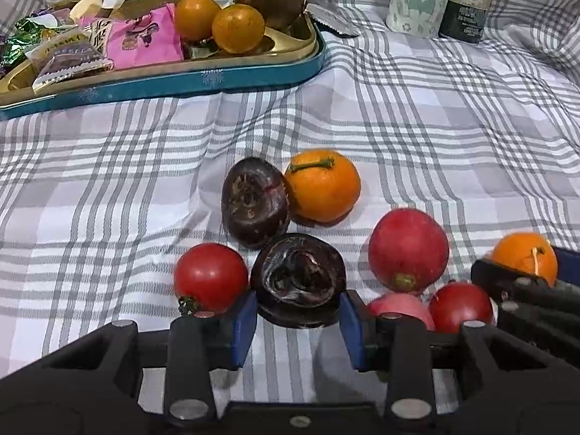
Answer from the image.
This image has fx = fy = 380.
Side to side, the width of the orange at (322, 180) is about 3.8cm.
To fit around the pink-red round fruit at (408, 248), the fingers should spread 3.9cm.
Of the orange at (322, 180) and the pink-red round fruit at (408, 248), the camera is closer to the pink-red round fruit.
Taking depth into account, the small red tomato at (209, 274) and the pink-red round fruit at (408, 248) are 8.9cm apart.
